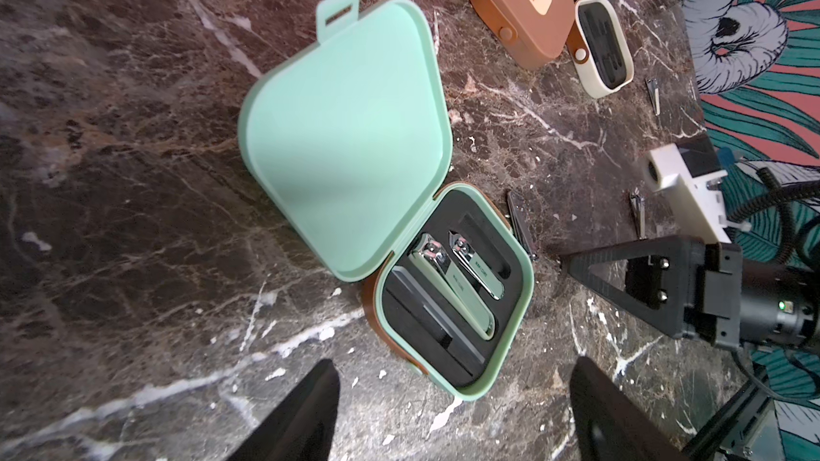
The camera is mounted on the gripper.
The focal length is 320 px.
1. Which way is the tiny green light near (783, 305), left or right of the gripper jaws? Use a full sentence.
With respect to the fingers, the tiny green light near (783, 305) is located on the right.
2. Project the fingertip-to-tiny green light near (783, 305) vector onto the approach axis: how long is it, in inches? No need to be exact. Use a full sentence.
The tiny green light near (783, 305) lies ahead of the gripper tips, along the gripper axis, by 4 inches.
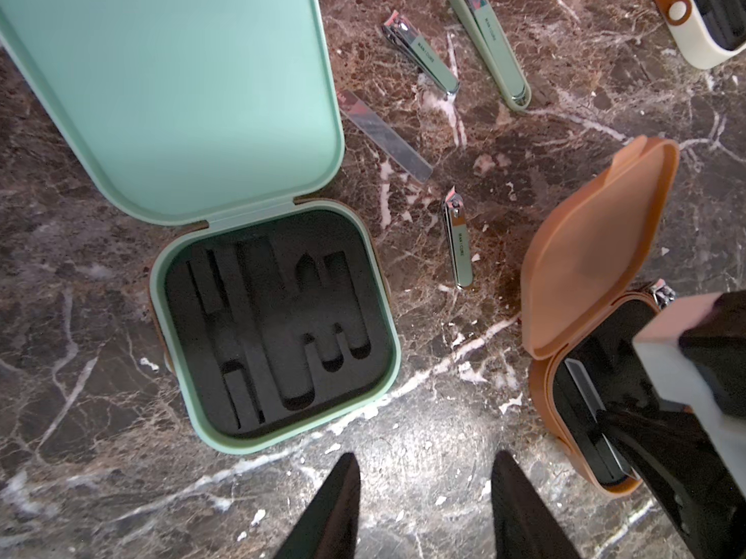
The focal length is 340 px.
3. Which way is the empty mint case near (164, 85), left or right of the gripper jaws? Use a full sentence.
With respect to the fingers, the empty mint case near (164, 85) is located on the left.
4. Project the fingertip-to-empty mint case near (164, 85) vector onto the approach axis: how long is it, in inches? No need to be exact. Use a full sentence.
The empty mint case near (164, 85) lies ahead of the gripper tips, along the gripper axis, by 4 inches.
